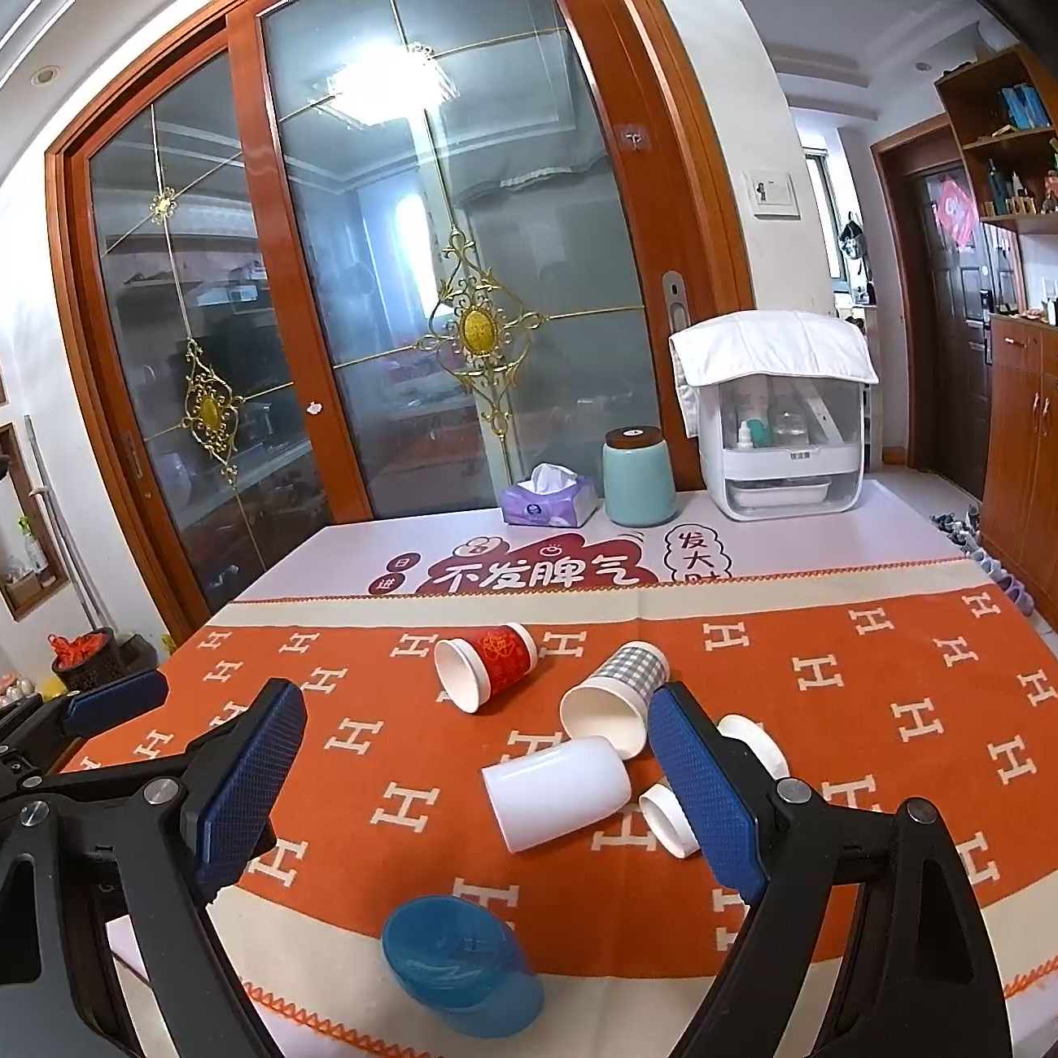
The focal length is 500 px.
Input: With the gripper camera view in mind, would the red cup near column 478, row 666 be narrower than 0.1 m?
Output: yes
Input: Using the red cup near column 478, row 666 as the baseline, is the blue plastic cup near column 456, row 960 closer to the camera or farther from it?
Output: closer
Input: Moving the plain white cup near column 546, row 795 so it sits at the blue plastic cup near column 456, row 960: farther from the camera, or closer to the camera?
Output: closer
